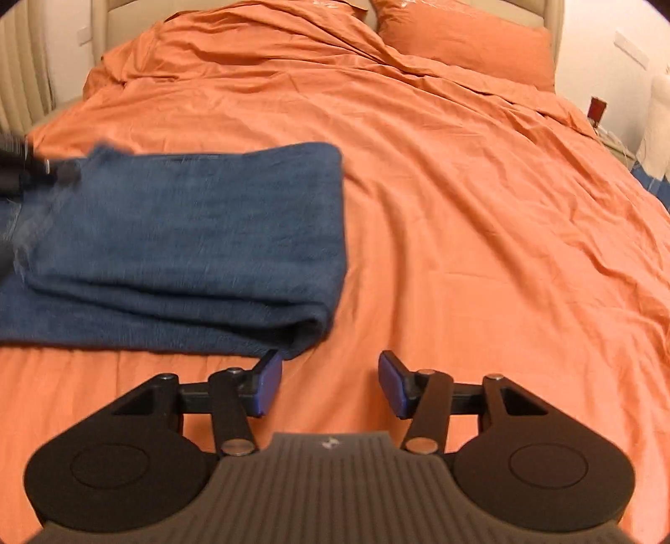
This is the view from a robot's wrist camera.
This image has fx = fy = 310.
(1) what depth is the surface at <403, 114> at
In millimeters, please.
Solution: The camera is 422 mm from the surface at <403, 114>.
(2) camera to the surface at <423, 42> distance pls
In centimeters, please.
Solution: 67.4 cm, roughly.
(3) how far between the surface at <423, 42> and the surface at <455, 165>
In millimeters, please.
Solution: 656 mm
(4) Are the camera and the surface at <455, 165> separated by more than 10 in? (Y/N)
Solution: Y
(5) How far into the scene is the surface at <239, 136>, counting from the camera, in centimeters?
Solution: Estimated at 35.4 cm.
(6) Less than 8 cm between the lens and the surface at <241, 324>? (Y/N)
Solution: N
